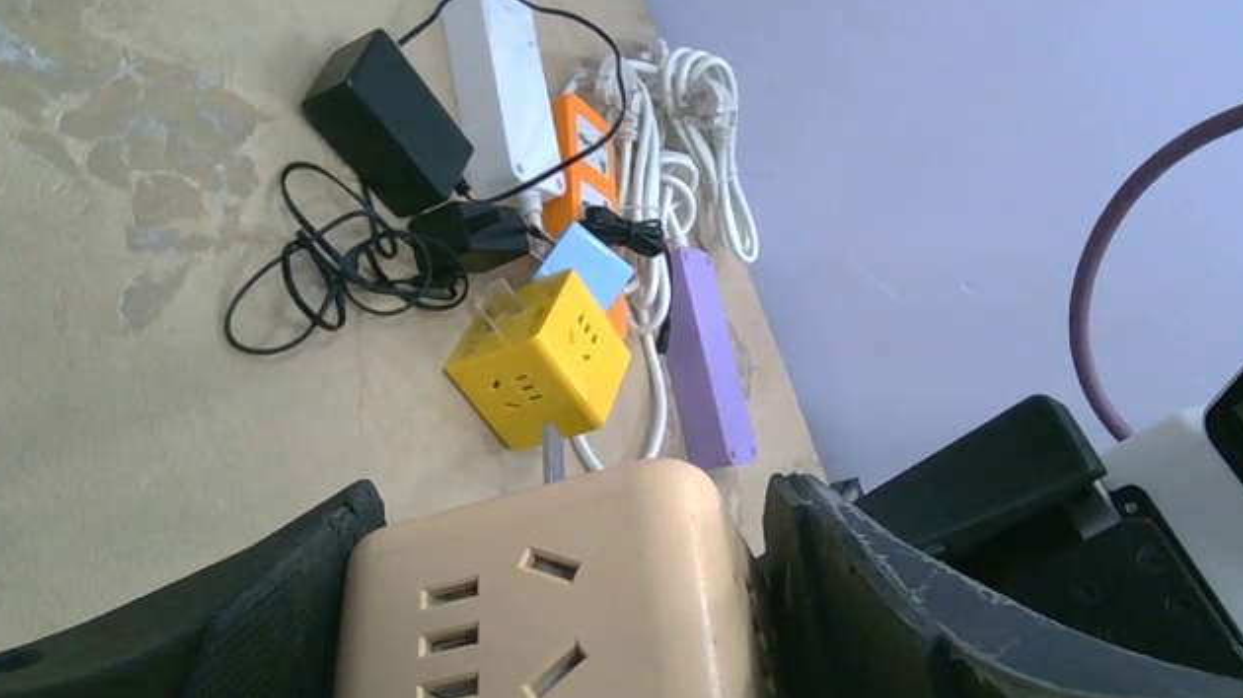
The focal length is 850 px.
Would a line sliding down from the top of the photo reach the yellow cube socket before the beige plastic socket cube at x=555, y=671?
yes

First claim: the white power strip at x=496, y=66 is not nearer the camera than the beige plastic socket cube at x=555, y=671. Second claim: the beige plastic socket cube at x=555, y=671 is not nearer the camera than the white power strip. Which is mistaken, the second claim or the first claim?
the second claim

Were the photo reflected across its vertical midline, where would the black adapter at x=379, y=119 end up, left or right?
right

